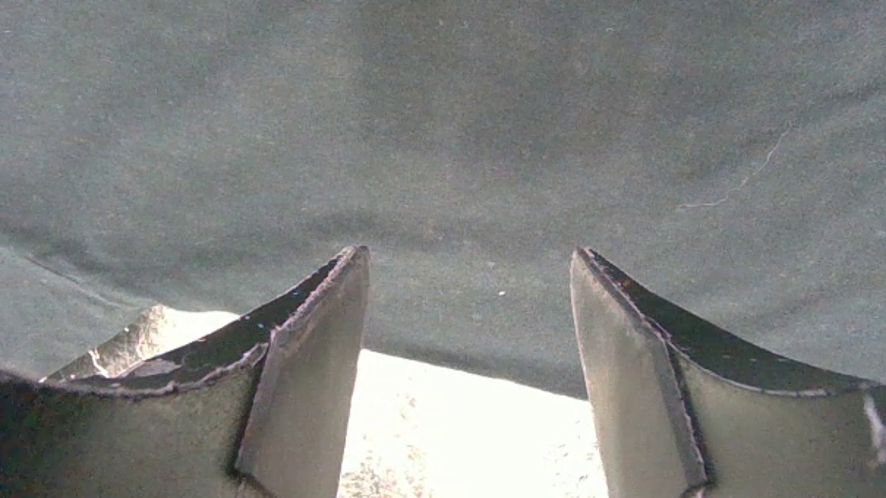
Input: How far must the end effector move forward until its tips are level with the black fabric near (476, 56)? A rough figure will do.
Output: Measured along the approach axis, the fingertips are short of the black fabric near (476, 56) by 6 centimeters.
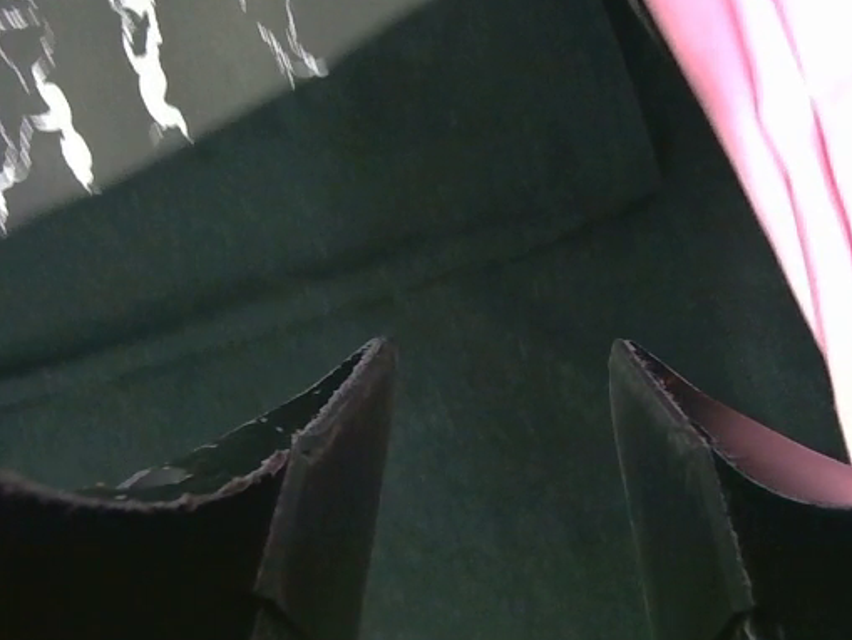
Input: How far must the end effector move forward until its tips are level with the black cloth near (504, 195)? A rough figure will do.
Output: Measured along the approach axis, the fingertips are short of the black cloth near (504, 195) by 6 centimeters.
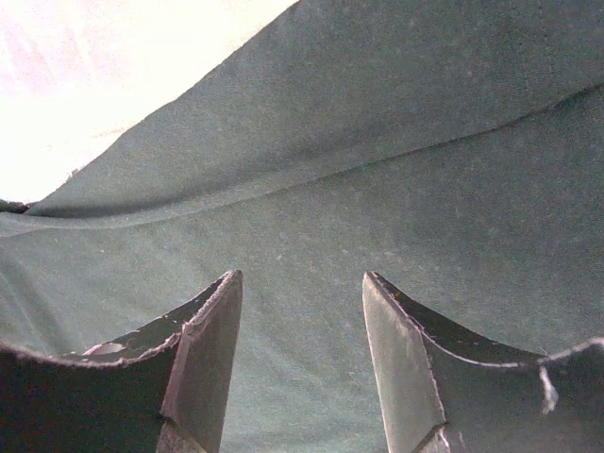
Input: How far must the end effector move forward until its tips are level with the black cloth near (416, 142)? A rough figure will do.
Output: Measured along the approach axis, the fingertips are short of the black cloth near (416, 142) by 3 centimeters.
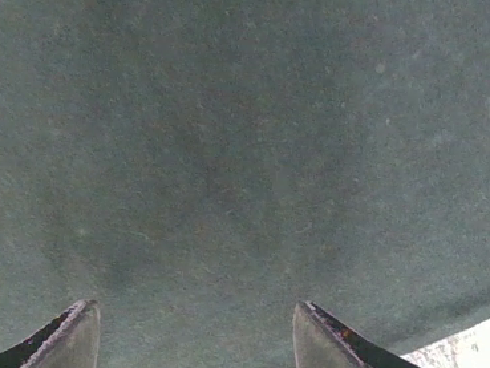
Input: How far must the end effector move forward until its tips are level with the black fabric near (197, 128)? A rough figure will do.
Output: Measured along the approach axis, the fingertips are short of the black fabric near (197, 128) by 3 centimeters.
